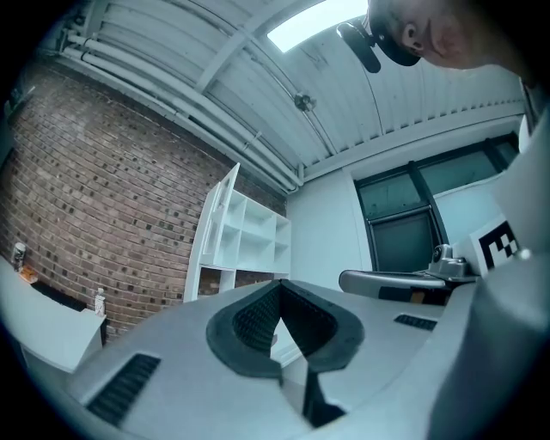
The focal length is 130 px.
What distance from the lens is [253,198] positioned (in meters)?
1.645

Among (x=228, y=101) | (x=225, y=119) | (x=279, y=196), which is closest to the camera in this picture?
(x=225, y=119)

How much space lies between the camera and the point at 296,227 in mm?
1900

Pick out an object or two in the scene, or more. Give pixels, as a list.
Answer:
- white panel (215, 219)

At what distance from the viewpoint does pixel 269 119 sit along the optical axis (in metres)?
1.347

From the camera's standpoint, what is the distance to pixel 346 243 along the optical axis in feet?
4.431

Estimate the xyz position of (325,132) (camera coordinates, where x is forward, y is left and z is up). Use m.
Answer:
(1.448, -0.623, 1.113)

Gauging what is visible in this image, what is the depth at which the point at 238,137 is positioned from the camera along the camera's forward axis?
1.270 meters

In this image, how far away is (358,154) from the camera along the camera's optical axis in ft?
4.955

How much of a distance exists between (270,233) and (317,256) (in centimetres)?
66.9

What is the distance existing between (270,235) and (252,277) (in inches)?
19.75

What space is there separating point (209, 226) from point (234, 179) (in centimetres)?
35.8

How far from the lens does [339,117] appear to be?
1.228 meters

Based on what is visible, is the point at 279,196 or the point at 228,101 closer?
the point at 228,101

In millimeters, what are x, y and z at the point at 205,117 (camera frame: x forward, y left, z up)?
(974, 694, 983)

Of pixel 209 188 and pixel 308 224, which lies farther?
pixel 308 224

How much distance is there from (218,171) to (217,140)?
1.131 feet

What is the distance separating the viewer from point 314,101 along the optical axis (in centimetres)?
85.5
